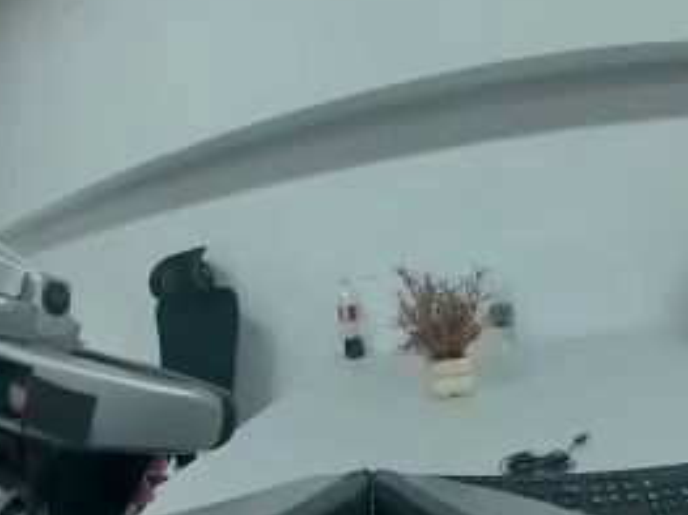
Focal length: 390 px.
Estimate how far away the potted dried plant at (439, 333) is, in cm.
78.0
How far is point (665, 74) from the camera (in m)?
0.859
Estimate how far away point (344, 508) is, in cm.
9.6
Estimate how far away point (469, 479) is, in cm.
47.1
